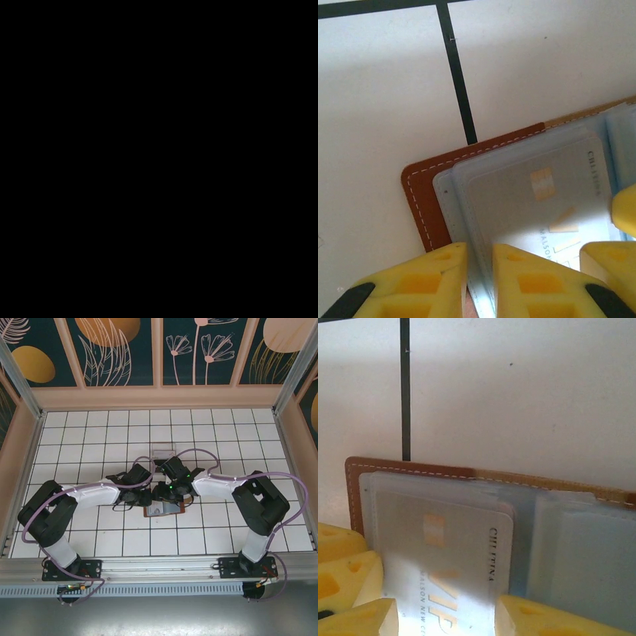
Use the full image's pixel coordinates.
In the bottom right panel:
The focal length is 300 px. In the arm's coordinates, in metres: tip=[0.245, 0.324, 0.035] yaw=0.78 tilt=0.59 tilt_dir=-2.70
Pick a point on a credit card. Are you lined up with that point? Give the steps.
Credit card: pixel (447, 543)
Where the gripper would land: (459, 598)
Offset right in the image ~ -0.003 m
Offset up in the image ~ 0.020 m
Image right, in the arm's axes = (cos(yaw), sin(yaw)) = (cos(0.78), sin(0.78)) = (0.711, 0.703)
Image up, in the arm's axes = (-sin(yaw), cos(yaw)) = (-0.703, 0.711)
Move = offset right * image right + offset up * image up = -0.003 * (0.711, 0.703) + 0.020 * (-0.703, 0.711) = (-0.016, 0.012) m
Goal = tip + move = (0.245, 0.324) + (-0.016, 0.012) = (0.229, 0.336) m
Length of the move = sqrt((-0.016)**2 + 0.012**2) = 0.02000 m
Lined up (within 0.02 m)? 0.02000 >= 0.02, so no
